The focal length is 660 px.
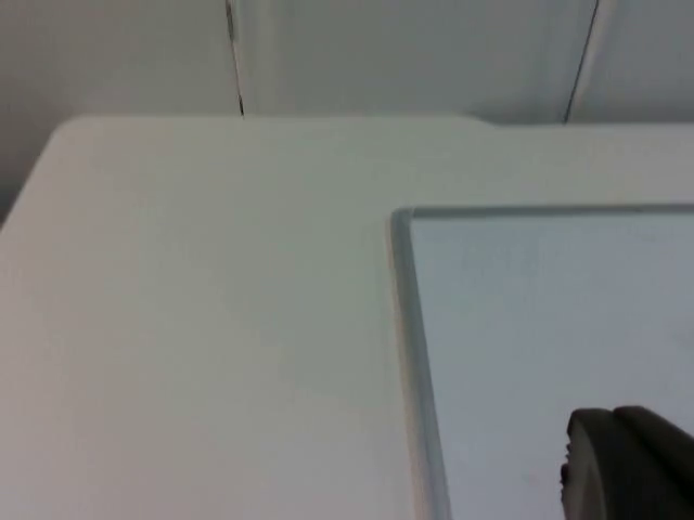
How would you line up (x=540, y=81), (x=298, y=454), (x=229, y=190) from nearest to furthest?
(x=298, y=454) < (x=229, y=190) < (x=540, y=81)

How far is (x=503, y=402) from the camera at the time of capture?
0.490m

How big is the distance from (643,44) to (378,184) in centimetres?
35.8

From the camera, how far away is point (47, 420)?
470mm

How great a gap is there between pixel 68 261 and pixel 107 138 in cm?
21.3

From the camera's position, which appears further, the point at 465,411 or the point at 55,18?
the point at 55,18

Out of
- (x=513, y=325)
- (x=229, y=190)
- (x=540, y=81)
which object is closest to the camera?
(x=513, y=325)

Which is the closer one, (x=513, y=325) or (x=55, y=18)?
(x=513, y=325)

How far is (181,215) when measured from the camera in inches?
25.65

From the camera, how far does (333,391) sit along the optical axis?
49.5 centimetres

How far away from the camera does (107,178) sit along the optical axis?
2.283ft

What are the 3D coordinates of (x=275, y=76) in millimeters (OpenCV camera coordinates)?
(-87, -226, 770)

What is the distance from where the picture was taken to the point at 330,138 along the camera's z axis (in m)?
0.767

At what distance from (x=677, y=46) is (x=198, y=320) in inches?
24.73

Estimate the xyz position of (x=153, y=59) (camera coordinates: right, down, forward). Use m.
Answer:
(-0.220, -0.238, 0.747)

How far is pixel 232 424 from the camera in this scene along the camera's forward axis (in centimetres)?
47.2

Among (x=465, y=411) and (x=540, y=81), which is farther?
(x=540, y=81)

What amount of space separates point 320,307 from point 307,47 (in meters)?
0.338

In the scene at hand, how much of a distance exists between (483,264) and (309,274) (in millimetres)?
158

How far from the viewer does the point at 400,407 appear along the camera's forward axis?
0.486 meters

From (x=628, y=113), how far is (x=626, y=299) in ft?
1.195

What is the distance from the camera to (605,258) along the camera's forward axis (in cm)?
61.4

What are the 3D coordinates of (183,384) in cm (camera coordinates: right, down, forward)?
(-12.5, 8.4, 49.7)
